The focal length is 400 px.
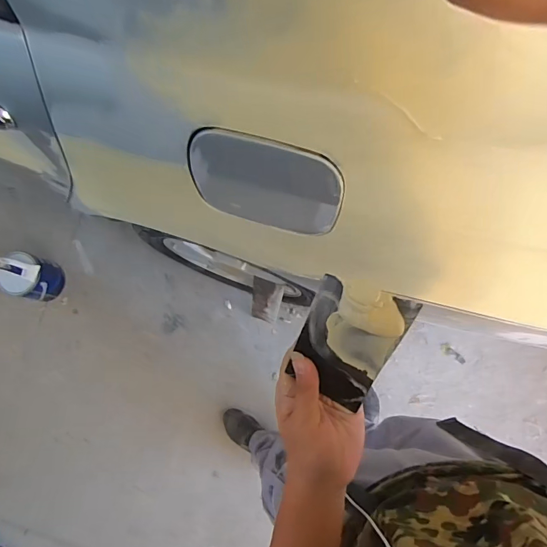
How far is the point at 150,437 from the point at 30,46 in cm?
126.6

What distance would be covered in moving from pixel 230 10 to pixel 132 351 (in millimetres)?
1231

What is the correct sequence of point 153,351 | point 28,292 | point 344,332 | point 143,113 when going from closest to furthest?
point 344,332 → point 143,113 → point 28,292 → point 153,351

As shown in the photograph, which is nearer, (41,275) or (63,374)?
(41,275)

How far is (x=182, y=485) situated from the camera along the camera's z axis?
4.327 ft

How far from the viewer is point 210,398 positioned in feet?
4.460

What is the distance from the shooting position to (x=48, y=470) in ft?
4.337

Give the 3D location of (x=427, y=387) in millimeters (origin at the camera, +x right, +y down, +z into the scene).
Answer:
(498, 376, 1280)

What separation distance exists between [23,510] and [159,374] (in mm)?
620

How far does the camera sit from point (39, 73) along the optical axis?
460mm

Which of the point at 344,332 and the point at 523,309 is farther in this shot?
the point at 523,309

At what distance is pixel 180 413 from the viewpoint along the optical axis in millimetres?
1374

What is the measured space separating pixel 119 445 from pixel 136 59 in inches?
53.07

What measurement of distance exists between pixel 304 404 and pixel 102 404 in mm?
1312

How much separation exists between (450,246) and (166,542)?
133.5 centimetres

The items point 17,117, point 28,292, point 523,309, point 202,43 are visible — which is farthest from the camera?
point 28,292

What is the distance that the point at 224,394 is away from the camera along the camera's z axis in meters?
1.350

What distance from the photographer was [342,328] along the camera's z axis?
0.313m

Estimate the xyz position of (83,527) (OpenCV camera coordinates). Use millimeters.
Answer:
(-647, 867, 1278)

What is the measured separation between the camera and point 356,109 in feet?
1.264

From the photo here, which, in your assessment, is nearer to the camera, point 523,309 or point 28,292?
point 523,309

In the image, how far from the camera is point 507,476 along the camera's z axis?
442 mm

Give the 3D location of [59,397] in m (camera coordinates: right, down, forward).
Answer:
(-0.775, 0.452, 1.392)
